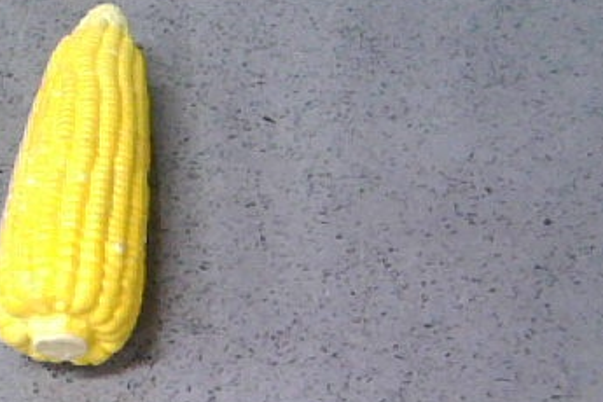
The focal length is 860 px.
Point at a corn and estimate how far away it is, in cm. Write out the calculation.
Pixel: (70, 245)
Opposite edges: (13, 176), (147, 189)
Apparent size = sqrt((147 - 13)**2 + (189 - 176)**2) = 135 px
Real size ~ 4.7 cm
Depth = focal length * real size / apparent size = 860 * 4.7 / 135 = 29.9 cm
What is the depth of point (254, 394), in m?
0.300
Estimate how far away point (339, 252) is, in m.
0.338
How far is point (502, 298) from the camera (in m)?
0.323
